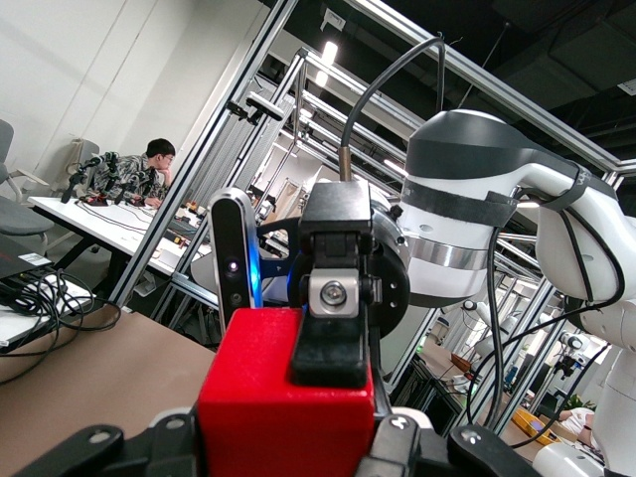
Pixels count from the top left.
Prompt: Need depth of point x=121, y=210 from the camera. (in cm)
Response: Along the camera's viewing axis, point x=121, y=210 is 236.7 cm out.

Prompt: Give me the range from the camera to point x=506, y=155. (in cm)
Response: From the viewpoint of this photo, point x=506, y=155 is 34.7 cm away.

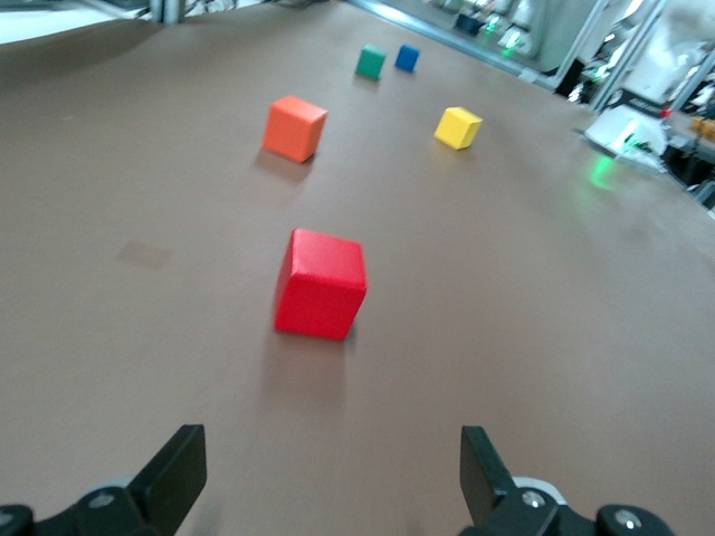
Prompt: Need depth of point x=98, y=220 from the camera. (in cm)
Response: Along the camera's viewing axis, point x=98, y=220 is 29.8 cm out.

Prompt: Give me the range from the camera to point x=491, y=111. (in cm)
Response: From the viewpoint of this photo, point x=491, y=111 is 105.8 cm away.

